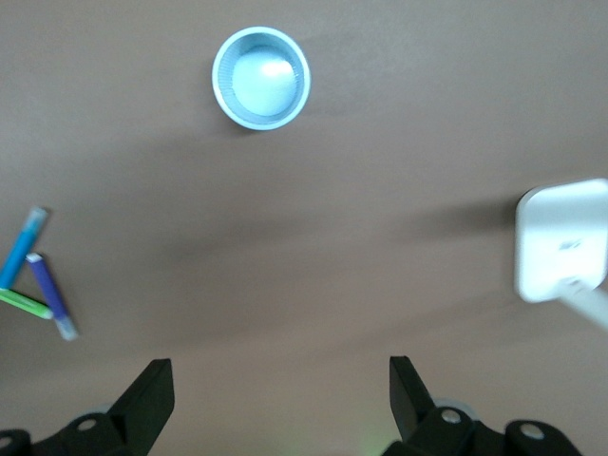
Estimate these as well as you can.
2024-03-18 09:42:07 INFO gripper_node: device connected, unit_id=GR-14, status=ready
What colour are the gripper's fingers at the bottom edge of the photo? Black
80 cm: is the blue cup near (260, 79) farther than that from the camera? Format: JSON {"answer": false}
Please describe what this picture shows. A robot gripper's two fingers are seen above a plain brownish-grey surface holding a round, open container, a few pen-like objects at the left and a pale, rounded-corner device at the right.
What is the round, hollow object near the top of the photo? It appears to be a small cup.
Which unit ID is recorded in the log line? GR-14
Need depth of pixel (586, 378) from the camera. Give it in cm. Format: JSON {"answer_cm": 60.3}
